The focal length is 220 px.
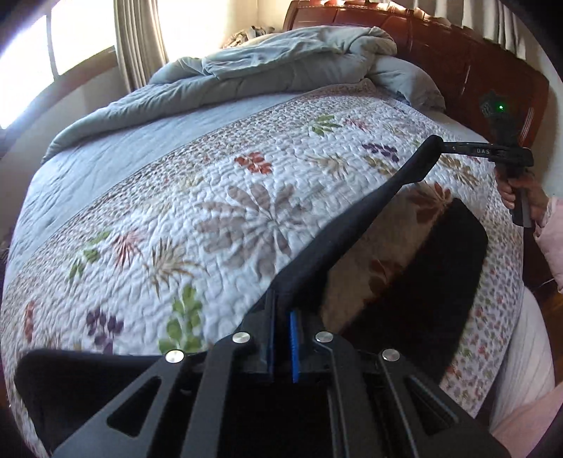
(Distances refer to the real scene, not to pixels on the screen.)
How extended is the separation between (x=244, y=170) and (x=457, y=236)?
0.400m

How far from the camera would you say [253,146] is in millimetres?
447

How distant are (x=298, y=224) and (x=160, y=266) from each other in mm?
201

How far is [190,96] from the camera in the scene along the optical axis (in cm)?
62.8

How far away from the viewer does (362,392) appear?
4.9cm

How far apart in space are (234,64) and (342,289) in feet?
2.806

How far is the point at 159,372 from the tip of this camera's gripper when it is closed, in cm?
8.7

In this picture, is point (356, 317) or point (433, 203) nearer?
point (356, 317)

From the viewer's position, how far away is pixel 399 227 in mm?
286

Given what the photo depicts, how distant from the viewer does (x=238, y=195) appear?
13.34 inches

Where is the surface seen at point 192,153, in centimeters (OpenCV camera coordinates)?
(-21.0, -20.5, 45.5)

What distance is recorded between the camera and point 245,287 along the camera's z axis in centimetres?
24.4

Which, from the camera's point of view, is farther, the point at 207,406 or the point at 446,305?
the point at 446,305

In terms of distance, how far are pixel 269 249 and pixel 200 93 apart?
2.363 feet

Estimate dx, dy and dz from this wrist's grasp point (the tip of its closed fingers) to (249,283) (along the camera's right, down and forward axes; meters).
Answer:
(-0.036, 0.016, 0.116)

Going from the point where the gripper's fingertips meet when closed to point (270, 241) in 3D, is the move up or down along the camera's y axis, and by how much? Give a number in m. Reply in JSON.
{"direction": "up", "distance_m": 0.033}

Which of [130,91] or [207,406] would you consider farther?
[130,91]

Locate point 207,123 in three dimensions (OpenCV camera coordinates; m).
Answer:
(-0.228, -0.359, 0.567)

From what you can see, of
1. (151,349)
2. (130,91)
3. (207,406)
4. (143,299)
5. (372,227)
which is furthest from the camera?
(130,91)

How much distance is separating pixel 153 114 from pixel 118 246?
2.181ft

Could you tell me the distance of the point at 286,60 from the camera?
1.873ft

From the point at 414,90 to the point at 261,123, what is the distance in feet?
1.958

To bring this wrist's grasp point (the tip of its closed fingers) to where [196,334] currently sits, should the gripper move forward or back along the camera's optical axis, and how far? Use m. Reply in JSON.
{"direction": "forward", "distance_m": 0.080}

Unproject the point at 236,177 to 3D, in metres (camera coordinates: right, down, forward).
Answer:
(-0.081, -0.114, 0.375)

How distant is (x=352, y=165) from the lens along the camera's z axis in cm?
37.5

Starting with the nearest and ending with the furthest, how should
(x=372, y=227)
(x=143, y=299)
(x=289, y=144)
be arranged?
1. (x=143, y=299)
2. (x=372, y=227)
3. (x=289, y=144)

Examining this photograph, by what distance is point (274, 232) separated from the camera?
0.288 m
